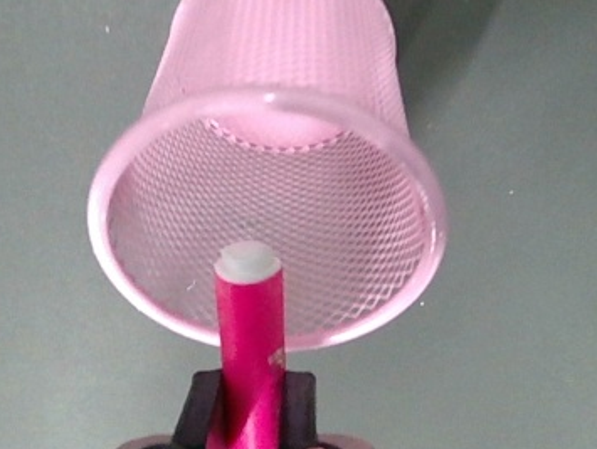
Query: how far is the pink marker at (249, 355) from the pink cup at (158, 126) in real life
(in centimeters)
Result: Approximately 5.2 cm.
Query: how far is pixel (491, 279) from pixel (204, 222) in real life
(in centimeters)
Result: Approximately 16.3 cm.
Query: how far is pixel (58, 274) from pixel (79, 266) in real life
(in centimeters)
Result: Approximately 1.3 cm.
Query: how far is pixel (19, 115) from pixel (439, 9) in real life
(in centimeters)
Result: Approximately 16.3 cm.
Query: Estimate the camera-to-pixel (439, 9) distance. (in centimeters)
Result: 21.9 cm.
